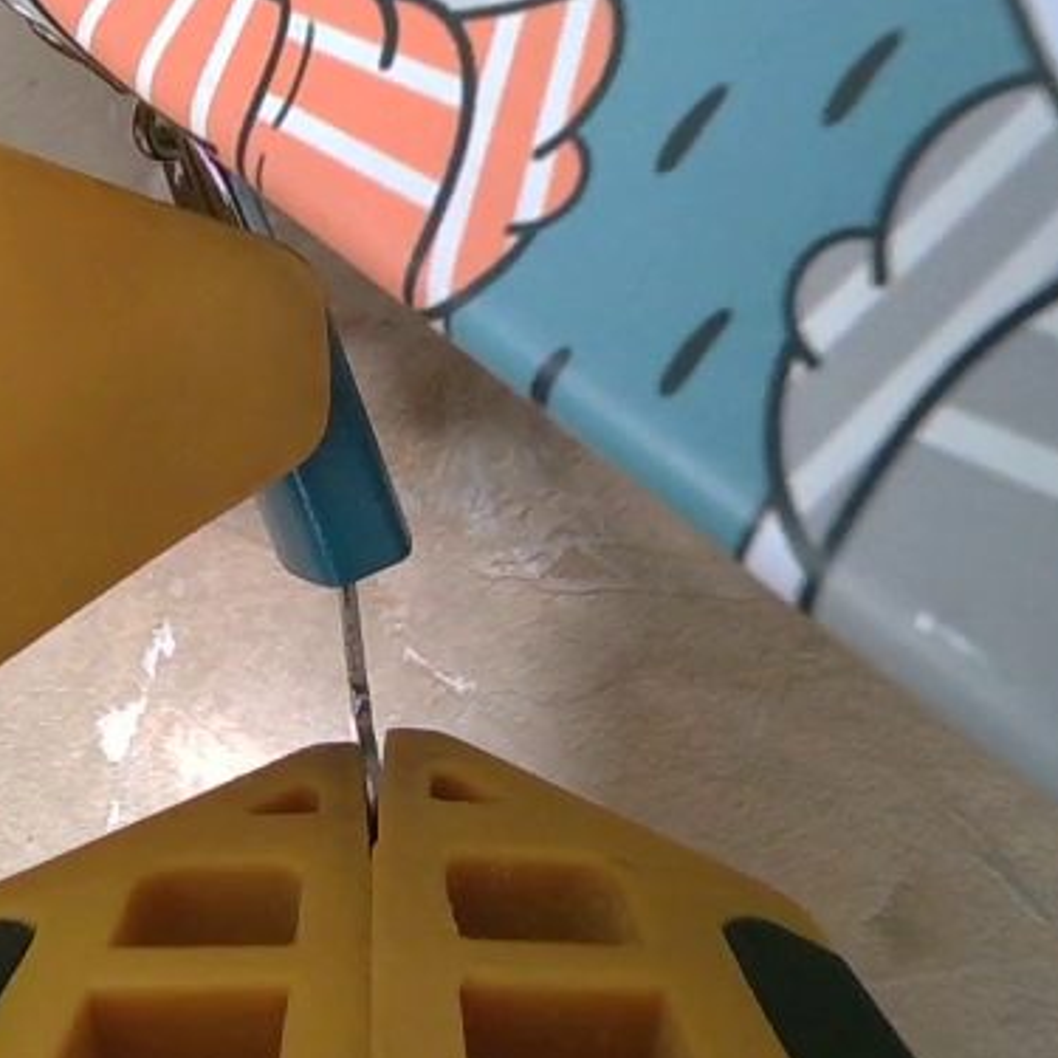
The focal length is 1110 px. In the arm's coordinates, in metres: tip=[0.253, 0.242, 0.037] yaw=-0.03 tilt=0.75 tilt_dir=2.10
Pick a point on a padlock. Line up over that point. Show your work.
Padlock: pixel (334, 517)
Where the gripper would land: (489, 748)
Error right in the image ≈ 0.001 m
Error up in the image ≈ 0.023 m
Image right, in the arm's axes = (cos(yaw), sin(yaw)) = (cos(-0.03), sin(-0.03)) = (1.000, -0.030)
Image up, in the arm's axes = (-sin(yaw), cos(yaw)) = (0.030, 1.000)
Move = error right × image right + error up × image up = 0.001 × (1.000, -0.030) + 0.023 × (0.030, 1.000) = (0.002, 0.023) m
Goal = tip + move = (0.253, 0.242) + (0.002, 0.023) = (0.255, 0.265) m
Distance to move = √(0.002² + 0.023²) = 0.023 m
Lined up to begin with (within 0.02 m)? 0.023 ≥ 0.02, so no
